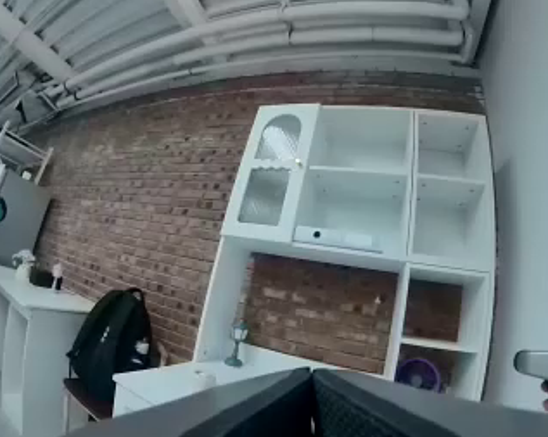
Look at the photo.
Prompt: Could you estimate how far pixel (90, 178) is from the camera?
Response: 222.6 centimeters

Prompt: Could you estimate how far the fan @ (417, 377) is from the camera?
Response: 67.9 centimeters

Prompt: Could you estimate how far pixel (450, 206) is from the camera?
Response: 97.2 centimeters

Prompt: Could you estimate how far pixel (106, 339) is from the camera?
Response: 111.6 centimeters

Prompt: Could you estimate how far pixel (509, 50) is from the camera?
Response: 89.4 centimeters

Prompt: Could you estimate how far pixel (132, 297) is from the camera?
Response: 125.3 centimeters

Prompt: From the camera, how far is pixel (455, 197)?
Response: 90.2 centimeters

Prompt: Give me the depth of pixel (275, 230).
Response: 98.1 centimeters

